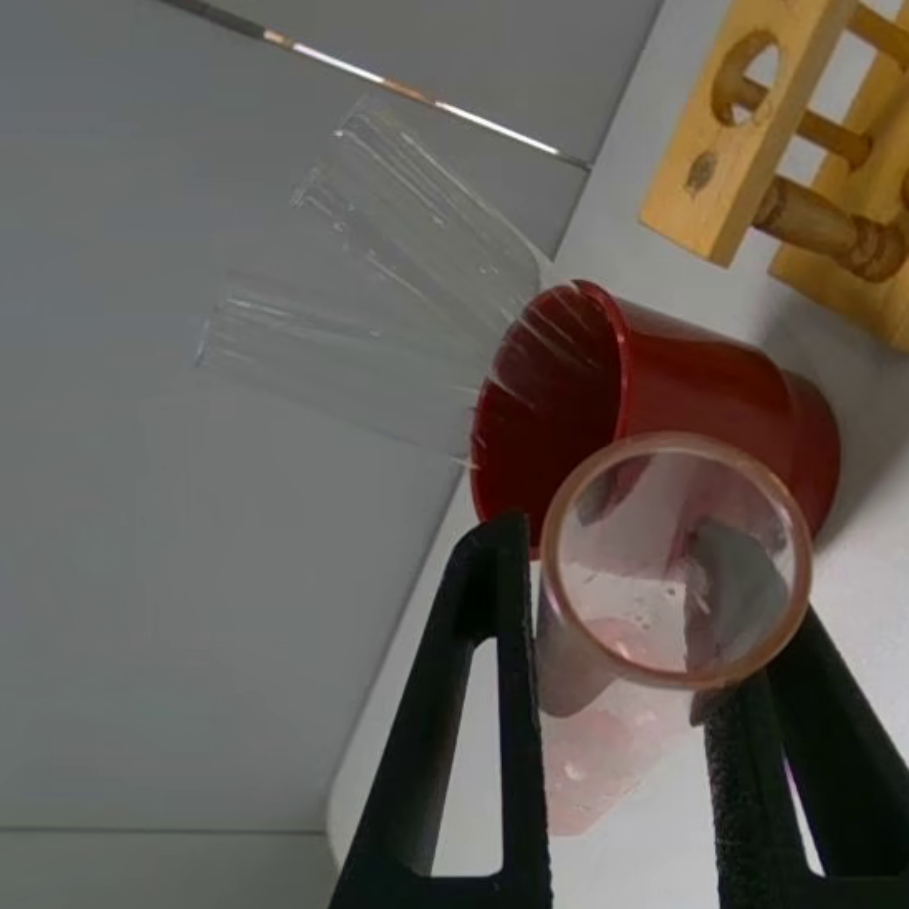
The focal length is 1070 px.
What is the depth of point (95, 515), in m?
0.481
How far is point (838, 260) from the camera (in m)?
0.302
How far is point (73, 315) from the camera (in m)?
0.427
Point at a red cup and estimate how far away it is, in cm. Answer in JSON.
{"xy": [649, 375], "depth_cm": 28.3}
